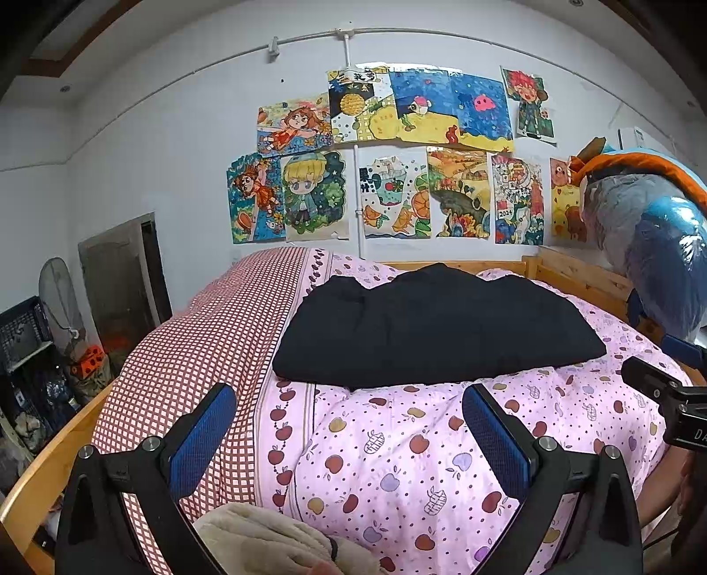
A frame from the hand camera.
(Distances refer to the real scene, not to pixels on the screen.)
> I'd like to know the distance between the spot at pixel (x=352, y=316) and the spot at pixel (x=176, y=334). Reply in plain English.
About 28.1 cm.
> closer one? the spot at pixel (x=277, y=216) / the spot at pixel (x=263, y=408)
Reply in plain English.
The spot at pixel (x=263, y=408) sits closer.
> How much further away from here is the spot at pixel (x=144, y=302) than the spot at pixel (x=401, y=536)? Reply in plain English.
My estimate is 96.5 cm.
> In this picture, how far from the camera is the spot at pixel (x=176, y=334)? Reply in plain English.
Close to 37.0 cm.
> Quick one: depth of the spot at pixel (x=248, y=321)? Reply in plain English.
I'd estimate 42.4 cm.
